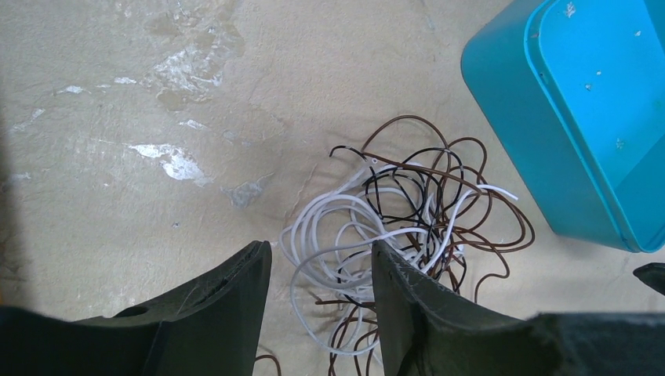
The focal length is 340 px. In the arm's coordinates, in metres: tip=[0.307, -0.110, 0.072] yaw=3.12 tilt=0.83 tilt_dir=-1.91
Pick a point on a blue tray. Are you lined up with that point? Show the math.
Blue tray: pixel (564, 58)
Spot straight below the gripper: (292, 227)
Error right in the picture ~ 0.210 m
Error up in the picture ~ 0.123 m
Picture right, in the arm's axes = (cos(yaw), sin(yaw)) = (cos(3.12), sin(3.12)) = (-1.000, 0.022)
Picture up, in the arm's axes = (-sin(yaw), cos(yaw)) = (-0.022, -1.000)
Move = error right * picture right + error up * picture up = 0.210 * (-1.000, 0.022) + 0.123 * (-0.022, -1.000) = (-0.213, -0.118) m
New position = tip + move = (0.307, -0.110) + (-0.213, -0.118) = (0.094, -0.228) m
Length of the move = sqrt((-0.213)**2 + (-0.118)**2) = 0.244 m
Lined up (within 0.02 m)? 0.244 >= 0.02, so no
